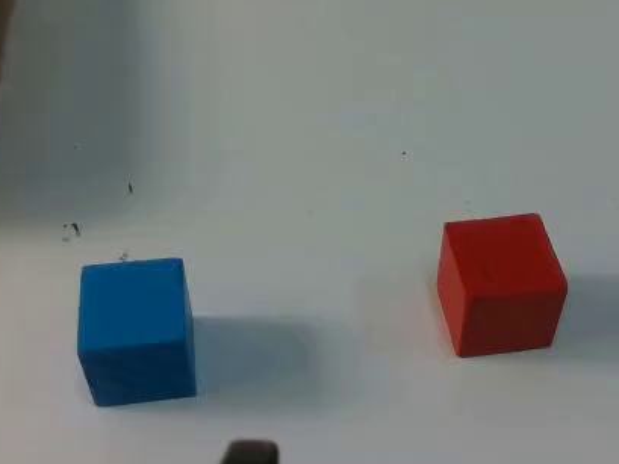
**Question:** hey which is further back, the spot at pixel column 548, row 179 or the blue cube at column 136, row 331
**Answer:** The spot at pixel column 548, row 179

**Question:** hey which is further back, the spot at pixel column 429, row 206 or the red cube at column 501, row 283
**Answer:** The spot at pixel column 429, row 206

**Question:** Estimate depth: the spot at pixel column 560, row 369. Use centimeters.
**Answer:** Approx. 46.5 cm

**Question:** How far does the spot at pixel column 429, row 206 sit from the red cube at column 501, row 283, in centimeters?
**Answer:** Approx. 11.9 cm

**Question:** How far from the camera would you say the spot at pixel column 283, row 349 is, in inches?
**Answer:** Approx. 18.7 in

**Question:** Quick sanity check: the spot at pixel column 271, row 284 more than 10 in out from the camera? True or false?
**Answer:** True

